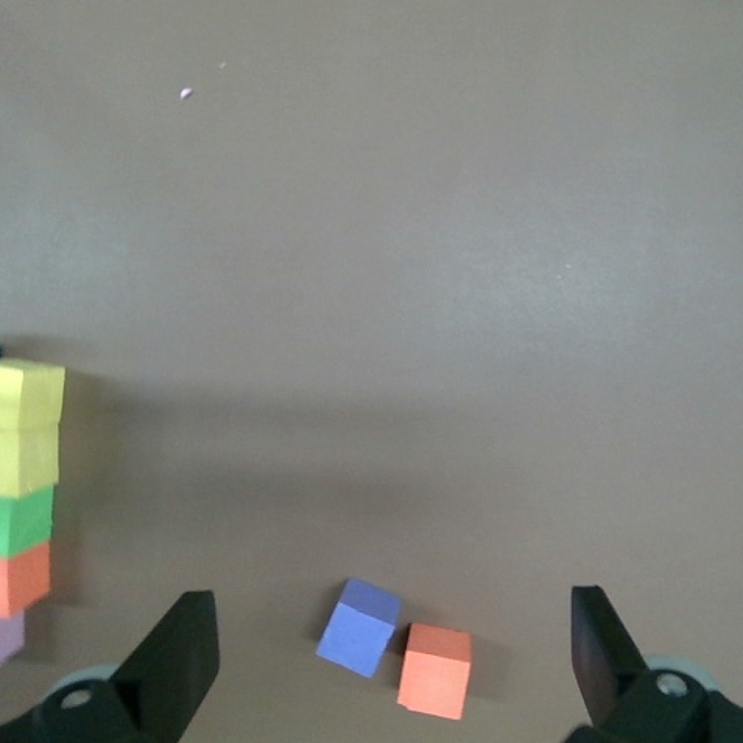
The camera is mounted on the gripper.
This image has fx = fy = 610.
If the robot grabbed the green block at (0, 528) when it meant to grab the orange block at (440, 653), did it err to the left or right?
Left.

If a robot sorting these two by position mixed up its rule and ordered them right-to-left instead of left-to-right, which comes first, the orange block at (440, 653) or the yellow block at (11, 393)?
The orange block.

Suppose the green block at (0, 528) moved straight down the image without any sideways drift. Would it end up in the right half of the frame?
No.

